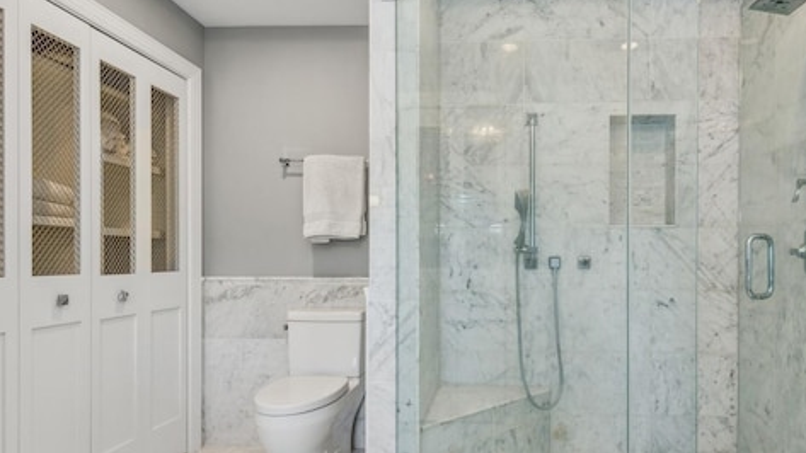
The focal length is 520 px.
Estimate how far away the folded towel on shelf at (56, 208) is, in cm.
199.2
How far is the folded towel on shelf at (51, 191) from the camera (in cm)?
200.0
